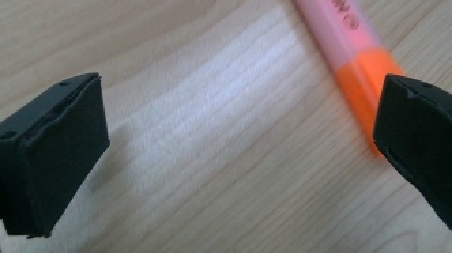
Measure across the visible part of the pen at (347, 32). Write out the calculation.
Real span: about 2.2 cm
Edge pixels: (320, 47), (367, 22)
Apparent span = sqrt((367 - 320)^2 + (47 - 22)^2) = 53 px
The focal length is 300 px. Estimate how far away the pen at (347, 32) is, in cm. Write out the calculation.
Depth = focal length * real span / apparent span = 300 * 2.2 / 53 = 12.5 cm
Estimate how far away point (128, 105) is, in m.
0.12
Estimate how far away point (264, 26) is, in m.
0.14
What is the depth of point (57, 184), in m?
0.07
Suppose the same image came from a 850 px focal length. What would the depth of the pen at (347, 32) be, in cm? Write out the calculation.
Depth = focal length * real span / apparent span = 850 * 2.2 / 53 = 35.3 cm
